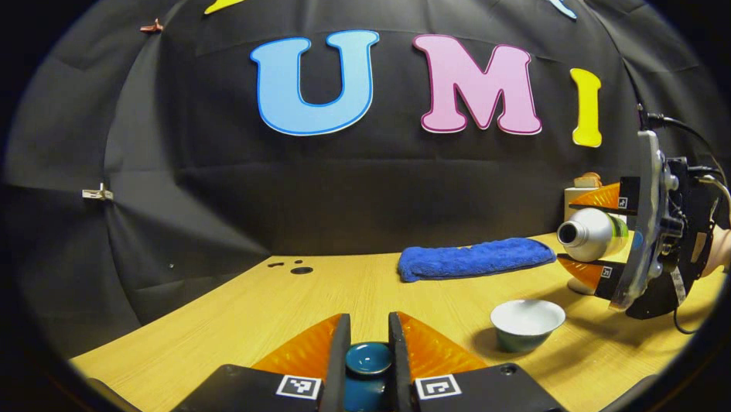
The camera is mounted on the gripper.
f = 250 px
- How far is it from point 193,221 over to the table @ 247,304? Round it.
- Around 38 cm.
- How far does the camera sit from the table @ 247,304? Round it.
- Around 36 cm.
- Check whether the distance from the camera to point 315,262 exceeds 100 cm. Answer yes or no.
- No.
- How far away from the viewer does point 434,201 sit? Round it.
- Around 63 cm.
